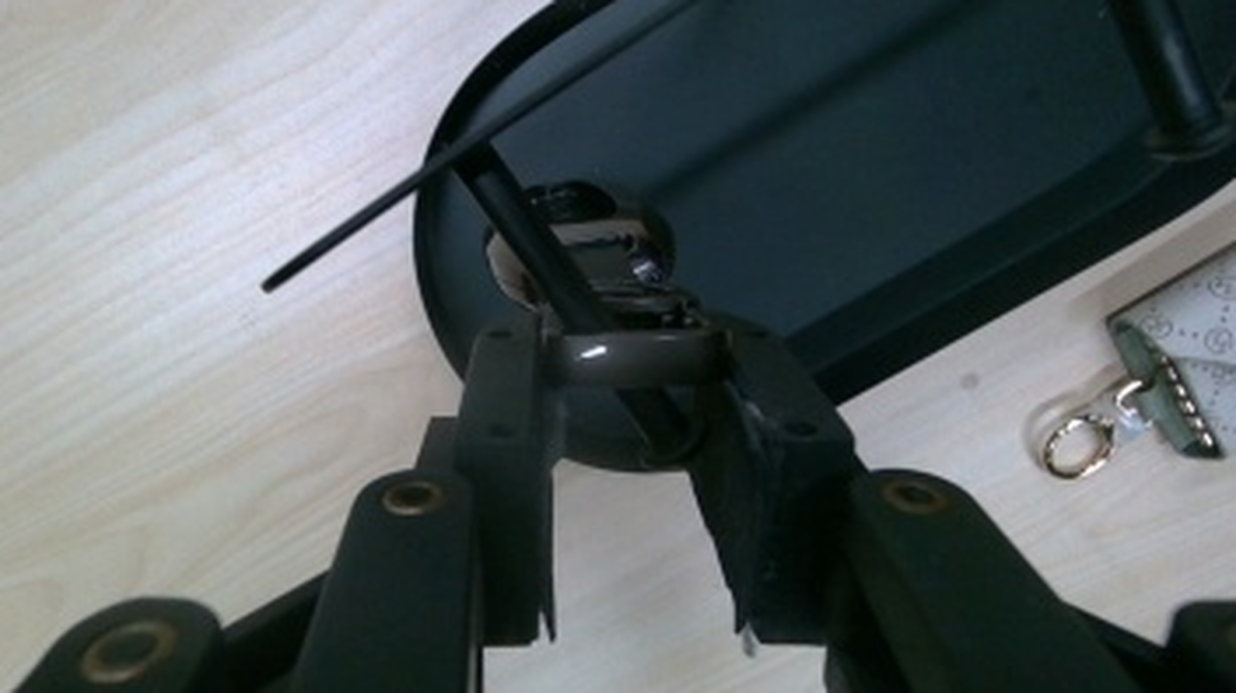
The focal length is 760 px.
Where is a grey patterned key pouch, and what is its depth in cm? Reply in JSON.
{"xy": [1202, 337], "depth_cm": 24.7}
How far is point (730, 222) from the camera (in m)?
0.258
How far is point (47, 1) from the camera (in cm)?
24.0
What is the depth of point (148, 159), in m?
0.251
